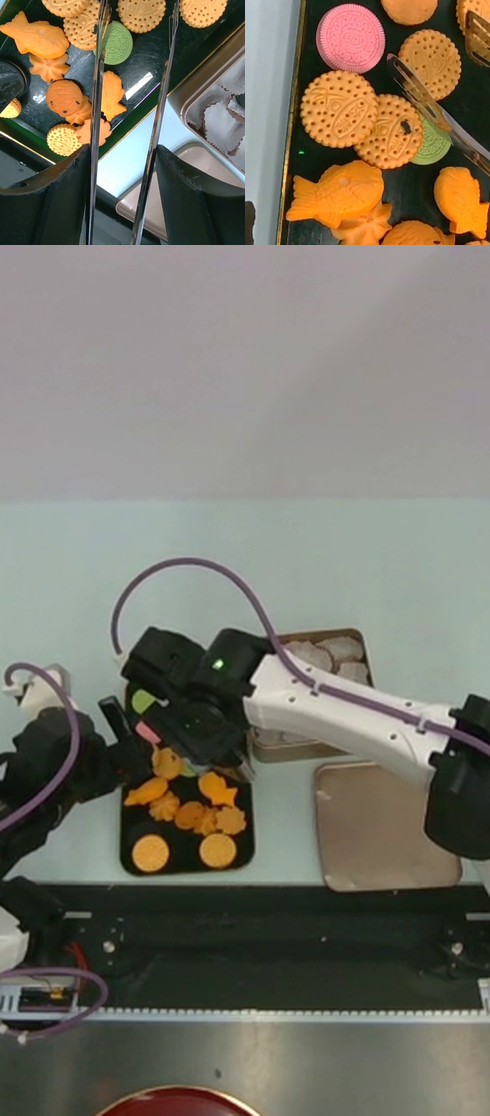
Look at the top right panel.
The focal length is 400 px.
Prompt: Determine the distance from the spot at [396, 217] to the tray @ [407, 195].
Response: 1.8 cm

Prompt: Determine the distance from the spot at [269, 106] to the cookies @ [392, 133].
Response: 7.9 cm

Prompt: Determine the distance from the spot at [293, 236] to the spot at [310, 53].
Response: 11.7 cm

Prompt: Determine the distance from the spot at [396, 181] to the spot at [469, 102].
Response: 8.4 cm

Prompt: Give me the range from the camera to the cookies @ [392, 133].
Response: 26.0 cm

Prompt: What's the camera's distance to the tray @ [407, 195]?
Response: 28.2 cm

